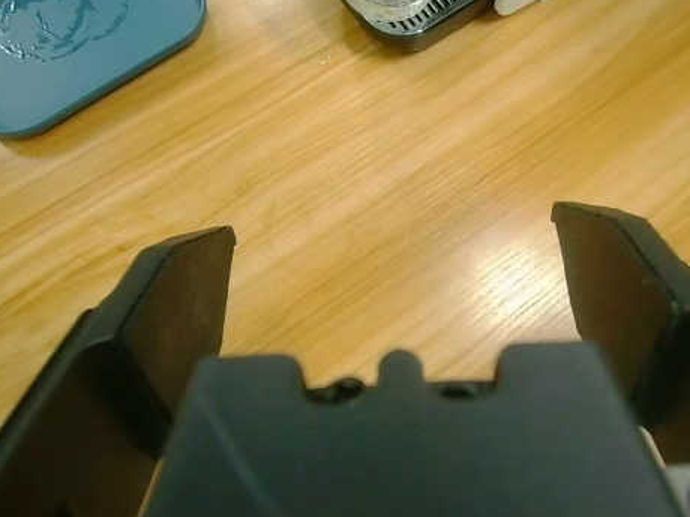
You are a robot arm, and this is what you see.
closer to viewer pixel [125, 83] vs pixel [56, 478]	Pixel [56, 478].
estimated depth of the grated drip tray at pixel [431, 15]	29.8 centimetres.
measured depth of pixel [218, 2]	32.7 centimetres.
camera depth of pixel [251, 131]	30.5 centimetres.
